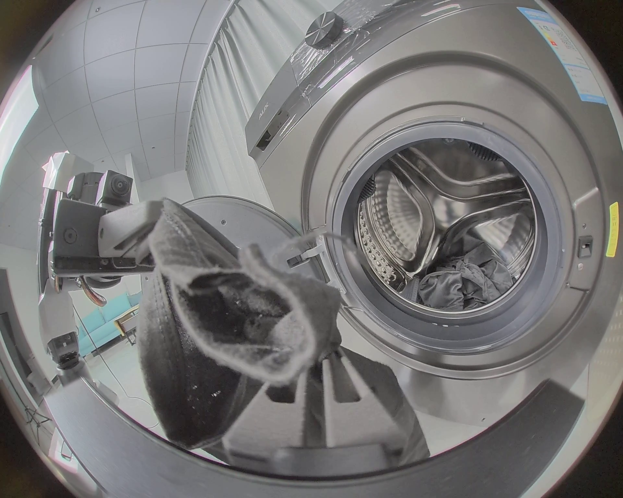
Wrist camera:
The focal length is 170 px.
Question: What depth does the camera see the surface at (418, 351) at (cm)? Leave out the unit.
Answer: 24.8

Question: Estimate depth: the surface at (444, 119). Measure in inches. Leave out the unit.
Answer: 4.4

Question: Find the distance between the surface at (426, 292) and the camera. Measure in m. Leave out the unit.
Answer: 0.356

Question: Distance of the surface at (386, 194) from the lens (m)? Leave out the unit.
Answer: 0.490

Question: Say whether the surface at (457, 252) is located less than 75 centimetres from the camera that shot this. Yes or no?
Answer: Yes

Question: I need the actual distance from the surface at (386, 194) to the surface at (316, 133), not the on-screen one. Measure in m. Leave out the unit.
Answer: 0.352

